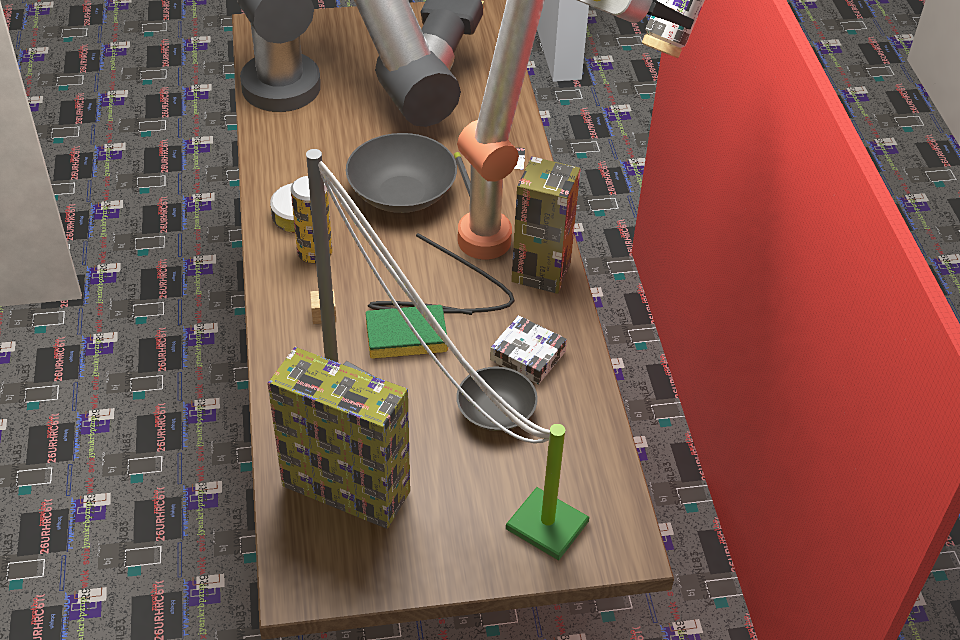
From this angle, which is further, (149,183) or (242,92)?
(149,183)

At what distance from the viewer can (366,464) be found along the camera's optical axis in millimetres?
1605

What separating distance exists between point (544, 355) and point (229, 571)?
923 millimetres

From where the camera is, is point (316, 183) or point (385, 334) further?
point (385, 334)

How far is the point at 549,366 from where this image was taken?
1.862 m

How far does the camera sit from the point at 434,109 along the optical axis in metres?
2.145

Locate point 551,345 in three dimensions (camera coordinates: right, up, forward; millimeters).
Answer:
(100, -36, 1868)

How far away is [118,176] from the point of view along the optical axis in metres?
3.204

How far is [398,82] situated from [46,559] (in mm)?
1119

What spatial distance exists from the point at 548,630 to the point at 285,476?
86.4 centimetres

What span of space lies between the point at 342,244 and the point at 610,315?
103.0cm

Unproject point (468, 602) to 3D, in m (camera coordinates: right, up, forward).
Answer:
(-0.014, -0.342, 1.620)

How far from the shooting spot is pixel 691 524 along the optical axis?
2.565 m

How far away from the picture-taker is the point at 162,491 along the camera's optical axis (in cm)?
258.6

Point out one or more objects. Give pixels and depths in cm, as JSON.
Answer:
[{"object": "bowl", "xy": [506, 388], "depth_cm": 184.0}, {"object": "sponge", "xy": [399, 336], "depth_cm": 187.7}]

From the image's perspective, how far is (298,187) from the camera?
192.2cm

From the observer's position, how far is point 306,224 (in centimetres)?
194.4

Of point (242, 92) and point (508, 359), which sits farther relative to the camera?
point (242, 92)
